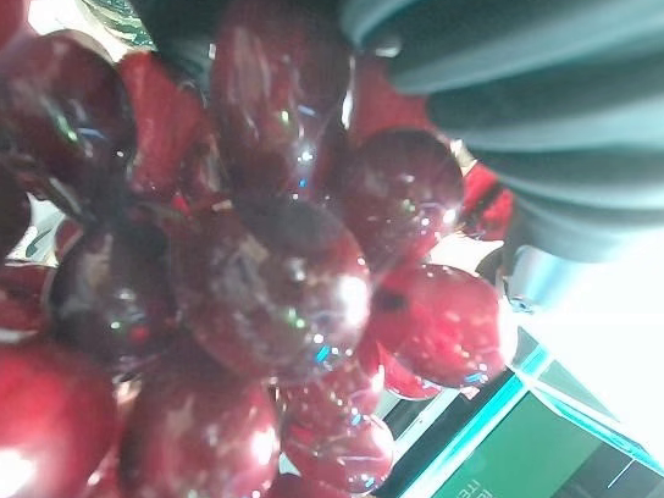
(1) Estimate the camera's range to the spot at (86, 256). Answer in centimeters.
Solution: 6.8
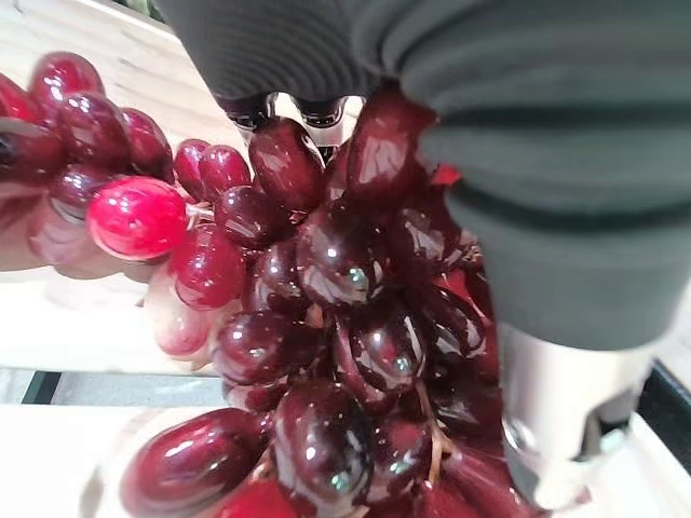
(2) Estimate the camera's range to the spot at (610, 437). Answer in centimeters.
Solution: 6.4
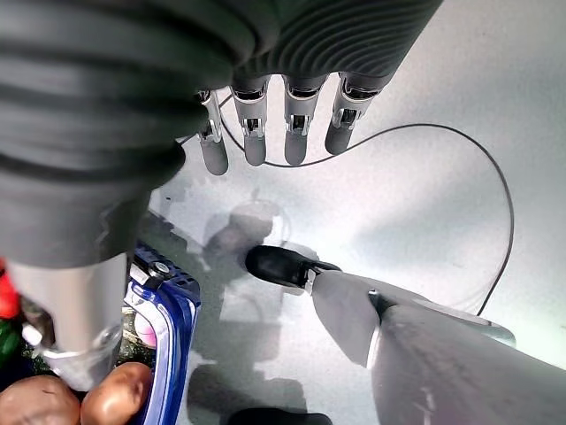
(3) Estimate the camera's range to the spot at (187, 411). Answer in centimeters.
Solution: 55.8
